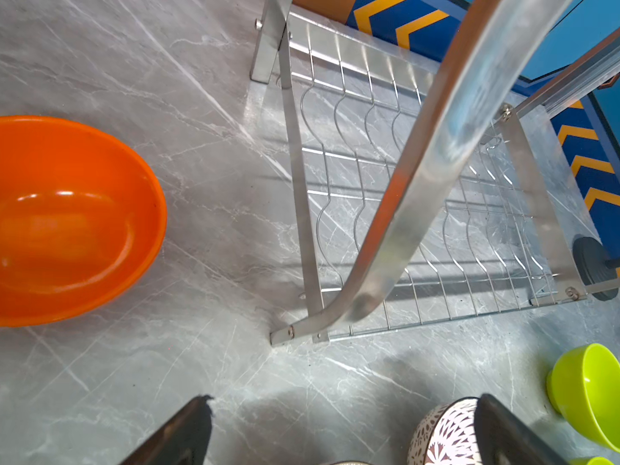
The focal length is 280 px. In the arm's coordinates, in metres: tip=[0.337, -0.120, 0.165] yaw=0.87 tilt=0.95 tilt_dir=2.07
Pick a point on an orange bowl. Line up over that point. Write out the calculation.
Orange bowl: pixel (49, 220)
Spot straight below the gripper: (256, 390)
Offset right in the picture ≈ -0.140 m
Offset up in the picture ≈ 0.093 m
Picture right, in the arm's axes = (cos(yaw), sin(yaw)) = (cos(0.87), sin(0.87)) = (0.645, 0.764)
Picture up, in the arm's axes = (-sin(yaw), cos(yaw)) = (-0.764, 0.645)
Move = offset right × picture right + offset up × picture up = -0.140 × (0.645, 0.764) + 0.093 × (-0.764, 0.645) = (-0.161, -0.047) m
New position = tip + move = (0.337, -0.120) + (-0.161, -0.047) = (0.176, -0.167) m
Distance to move = √((-0.161)² + (-0.047)²) = 0.168 m
Lined up before moving (within 0.02 m)? 0.168 ≥ 0.02, so no
